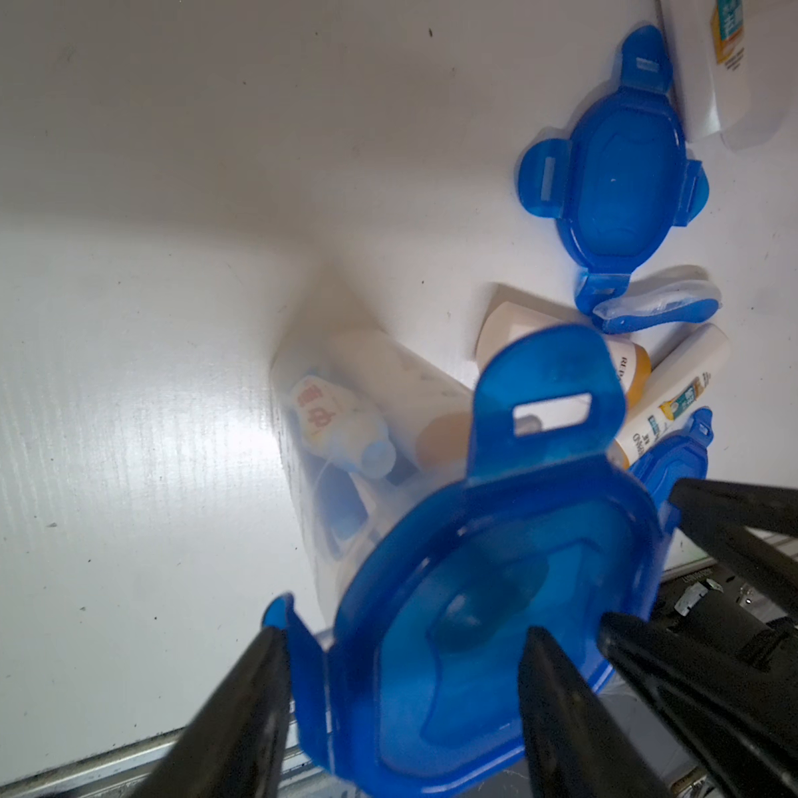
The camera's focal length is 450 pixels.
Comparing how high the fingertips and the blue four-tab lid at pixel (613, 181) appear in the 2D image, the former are lower.
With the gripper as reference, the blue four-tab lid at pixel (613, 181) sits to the right.
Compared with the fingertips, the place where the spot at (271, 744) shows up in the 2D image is lower.
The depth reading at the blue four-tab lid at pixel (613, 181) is 0.228 m.
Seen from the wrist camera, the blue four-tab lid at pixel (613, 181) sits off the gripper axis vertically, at 0.078 m up.
